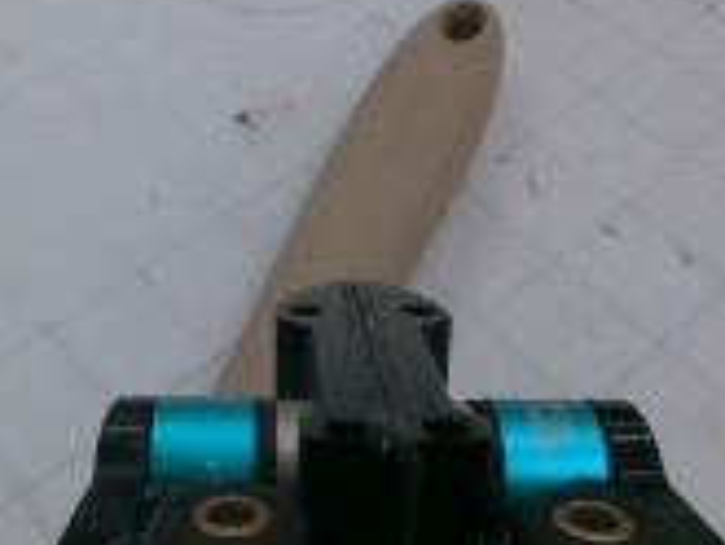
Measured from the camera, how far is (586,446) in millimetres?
77

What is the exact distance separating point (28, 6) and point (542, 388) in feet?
0.478

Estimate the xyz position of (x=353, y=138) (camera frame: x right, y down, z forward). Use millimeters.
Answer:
(-2, -25, 180)

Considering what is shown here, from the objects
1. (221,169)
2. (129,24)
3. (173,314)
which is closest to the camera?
(173,314)

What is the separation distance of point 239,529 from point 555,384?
10.7 cm

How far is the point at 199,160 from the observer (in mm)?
190

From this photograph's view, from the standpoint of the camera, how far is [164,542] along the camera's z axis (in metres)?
0.060

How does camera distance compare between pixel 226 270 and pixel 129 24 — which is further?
pixel 129 24

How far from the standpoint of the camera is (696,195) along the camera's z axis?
7.44 inches

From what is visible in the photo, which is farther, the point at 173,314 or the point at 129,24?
the point at 129,24

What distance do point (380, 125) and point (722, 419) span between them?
3.07 inches

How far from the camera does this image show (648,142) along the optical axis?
0.197 metres

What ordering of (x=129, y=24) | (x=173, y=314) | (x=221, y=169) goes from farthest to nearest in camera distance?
(x=129, y=24), (x=221, y=169), (x=173, y=314)

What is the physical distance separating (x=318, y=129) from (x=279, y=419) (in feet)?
0.411

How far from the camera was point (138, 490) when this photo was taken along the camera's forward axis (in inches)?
2.90

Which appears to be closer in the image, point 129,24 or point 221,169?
point 221,169

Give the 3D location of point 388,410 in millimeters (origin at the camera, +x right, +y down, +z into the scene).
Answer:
(2, 11, 75)

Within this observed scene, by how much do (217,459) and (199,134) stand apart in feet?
0.422

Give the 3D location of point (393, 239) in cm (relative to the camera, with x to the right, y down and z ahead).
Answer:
(0.5, -0.6, 16.8)

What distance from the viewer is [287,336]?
9.0 centimetres

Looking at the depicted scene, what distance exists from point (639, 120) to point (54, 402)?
0.127 m

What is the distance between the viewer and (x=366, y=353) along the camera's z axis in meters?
0.084

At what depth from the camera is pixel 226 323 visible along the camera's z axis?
0.547ft
